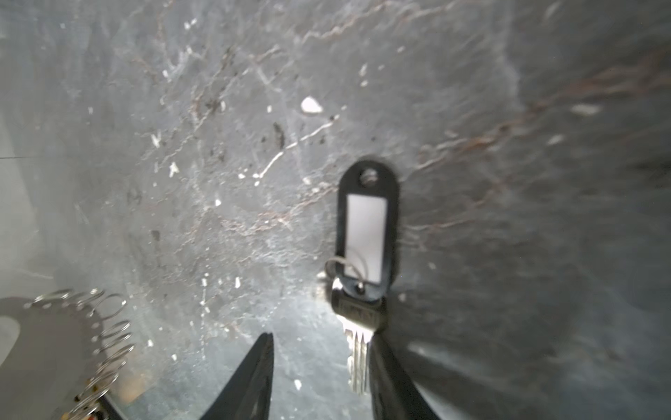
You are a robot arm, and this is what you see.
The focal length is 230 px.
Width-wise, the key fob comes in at 2 cm.
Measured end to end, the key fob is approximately 5 cm.
